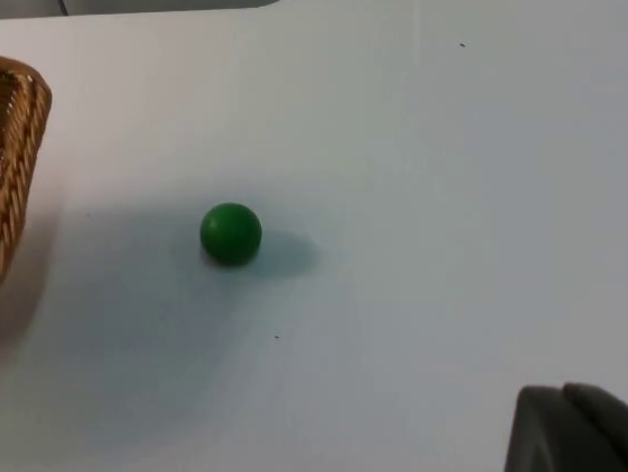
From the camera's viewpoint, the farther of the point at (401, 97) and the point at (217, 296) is the point at (401, 97).
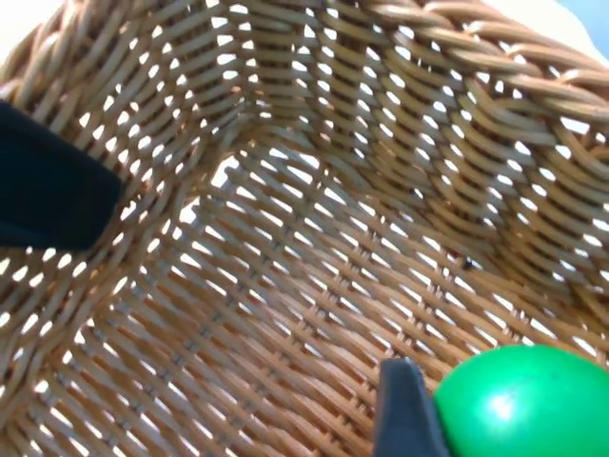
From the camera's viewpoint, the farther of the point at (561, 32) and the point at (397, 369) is the point at (561, 32).
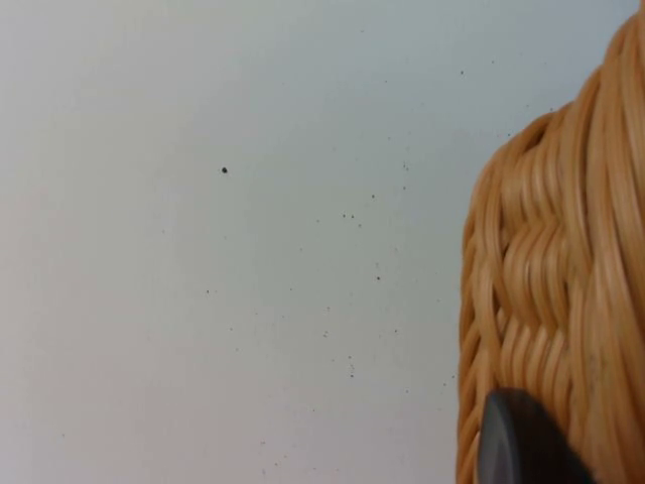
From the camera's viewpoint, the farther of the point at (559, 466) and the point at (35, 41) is the point at (35, 41).
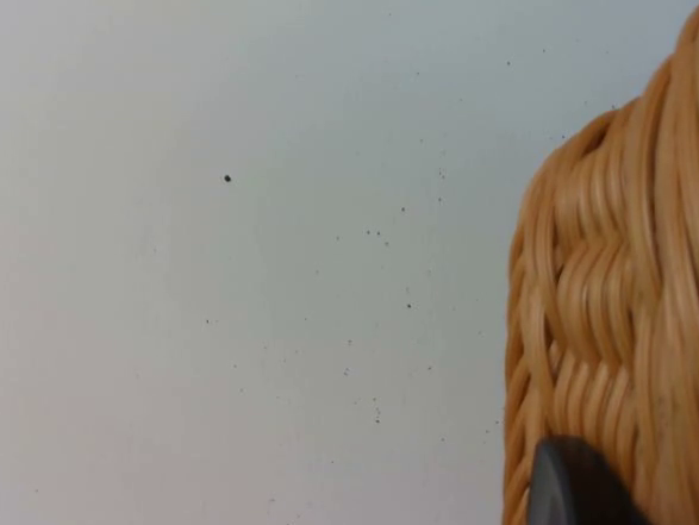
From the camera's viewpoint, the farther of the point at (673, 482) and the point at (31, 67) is the point at (31, 67).
